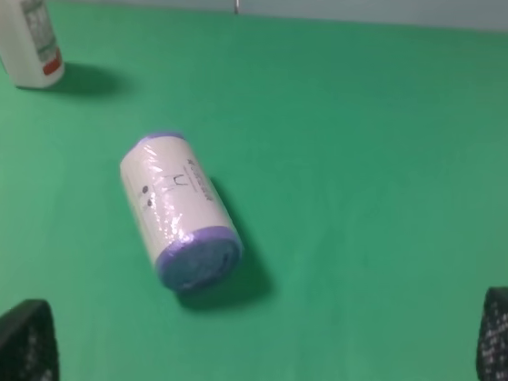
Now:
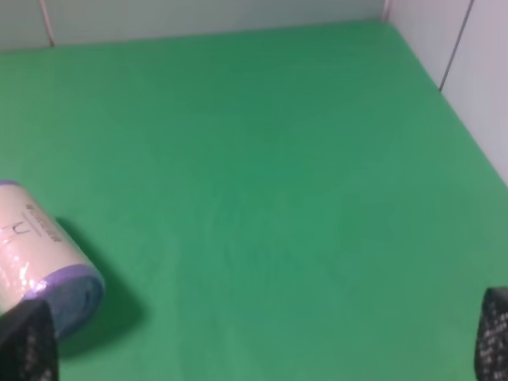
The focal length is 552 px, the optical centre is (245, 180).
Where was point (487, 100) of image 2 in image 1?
out of view
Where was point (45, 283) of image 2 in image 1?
[193, 236]
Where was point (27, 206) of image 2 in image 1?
[189, 161]
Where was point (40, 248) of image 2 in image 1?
[193, 203]
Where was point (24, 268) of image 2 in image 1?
[177, 218]
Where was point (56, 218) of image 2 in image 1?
[211, 177]
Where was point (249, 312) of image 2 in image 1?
[376, 316]
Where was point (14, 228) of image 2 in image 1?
[175, 179]
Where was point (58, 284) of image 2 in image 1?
[203, 240]
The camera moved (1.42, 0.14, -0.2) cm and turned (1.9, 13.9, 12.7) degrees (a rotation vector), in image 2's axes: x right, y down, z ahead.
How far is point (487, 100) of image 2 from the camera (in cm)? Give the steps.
Same point in image 1: out of view, so can't triangulate
Depth by eye ≈ 52.8 cm
